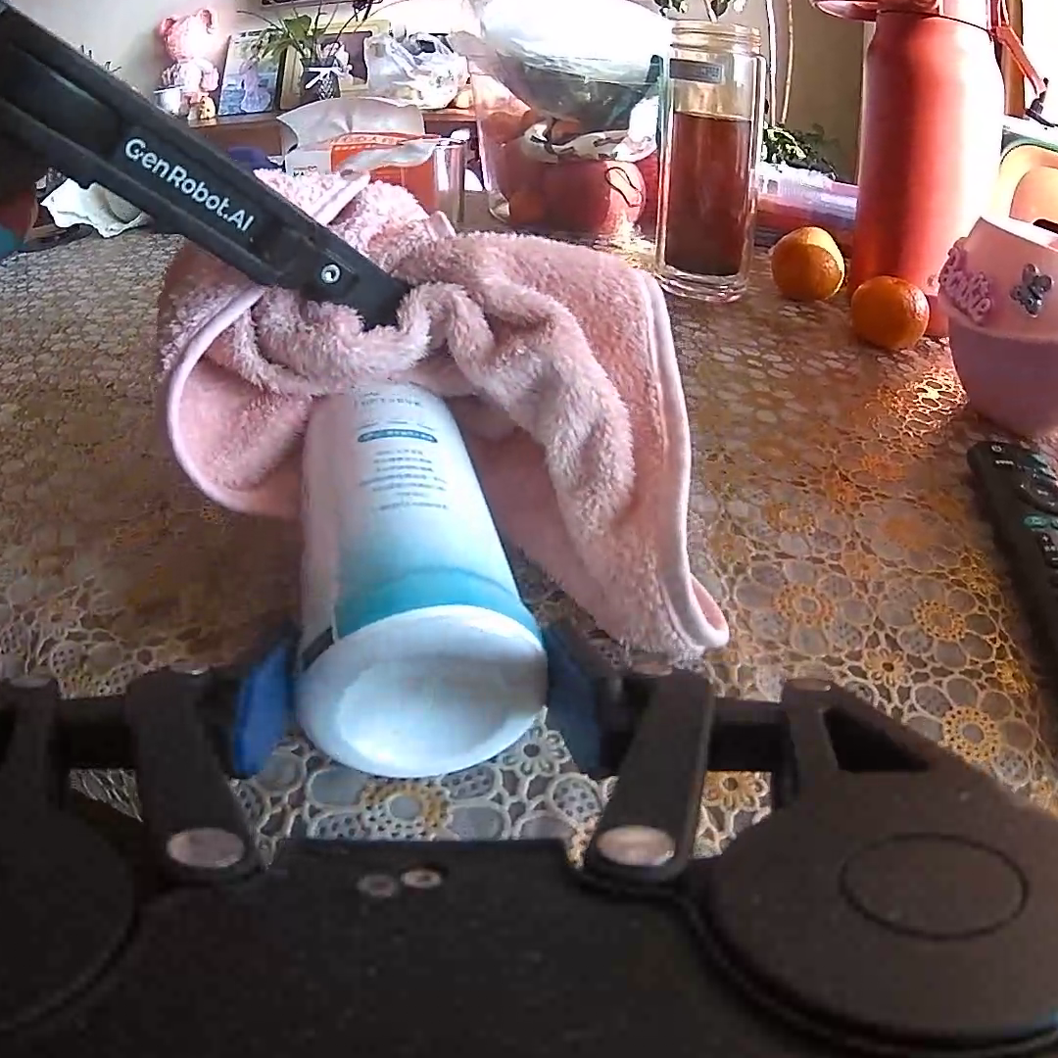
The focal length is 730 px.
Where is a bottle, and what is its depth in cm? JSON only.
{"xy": [419, 654], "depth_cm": 12.3}
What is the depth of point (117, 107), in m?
0.123
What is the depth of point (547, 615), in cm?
20.1
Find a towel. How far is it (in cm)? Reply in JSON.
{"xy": [545, 345], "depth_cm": 18.4}
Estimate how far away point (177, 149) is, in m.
0.135
